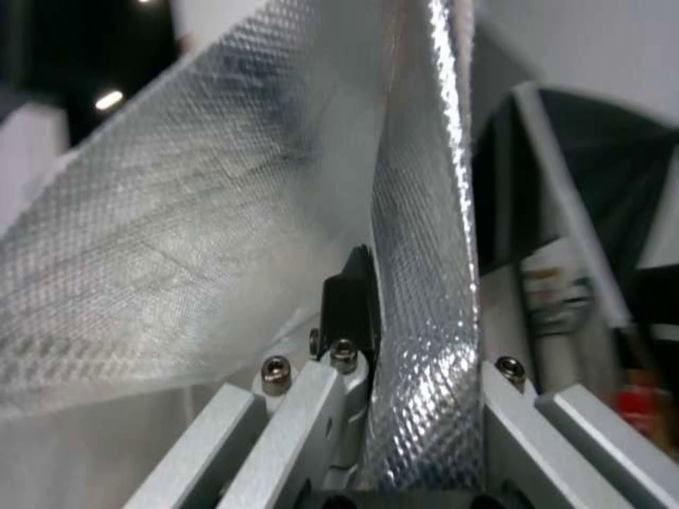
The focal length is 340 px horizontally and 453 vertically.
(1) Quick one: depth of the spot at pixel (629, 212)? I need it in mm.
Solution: Approximately 1077 mm
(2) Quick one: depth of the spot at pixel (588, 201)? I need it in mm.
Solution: Approximately 1110 mm
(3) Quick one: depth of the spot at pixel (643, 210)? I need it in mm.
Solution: Approximately 1070 mm
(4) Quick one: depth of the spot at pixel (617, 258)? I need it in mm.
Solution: Approximately 1078 mm
